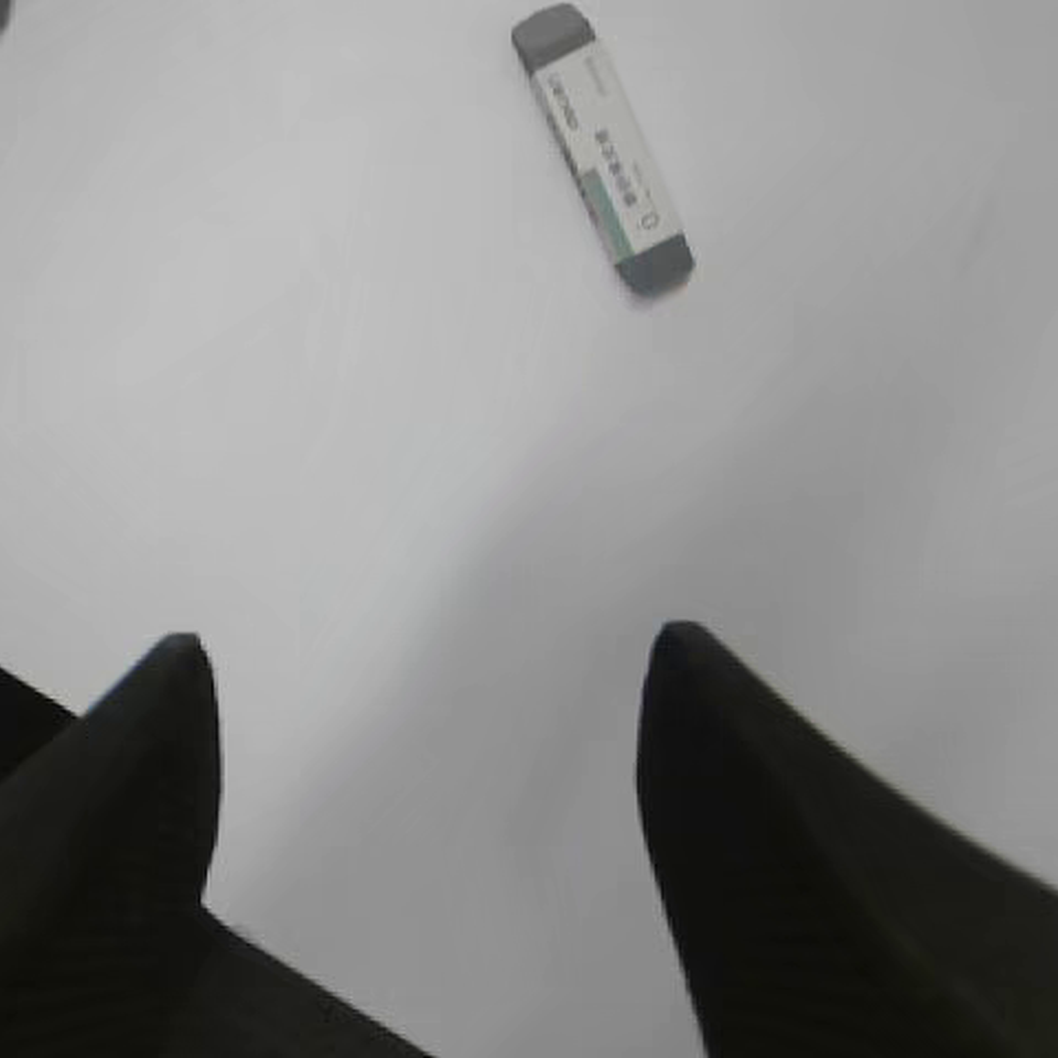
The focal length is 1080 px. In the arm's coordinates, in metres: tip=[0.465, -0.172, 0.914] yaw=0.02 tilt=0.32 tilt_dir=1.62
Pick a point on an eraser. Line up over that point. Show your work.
Eraser: pixel (565, 60)
Spot straight below the gripper: (430, 539)
Error right in the picture ≈ 0.029 m
Error up in the picture ≈ 0.105 m
Picture right, in the arm's axes = (cos(yaw), sin(yaw)) = (cos(0.02), sin(0.02)) = (1.000, 0.020)
Picture up, in the arm's axes = (-sin(yaw), cos(yaw)) = (-0.020, 1.000)
Move = error right × picture right + error up × picture up = 0.029 × (1.000, 0.020) + 0.105 × (-0.020, 1.000) = (0.027, 0.106) m
Target = tip + move = (0.465, -0.172) + (0.027, 0.106) = (0.492, -0.066) m
Distance to move = √(0.027² + 0.106²) = 0.109 m
Lined up already (within 0.02 m)? 0.109 ≥ 0.02, so no
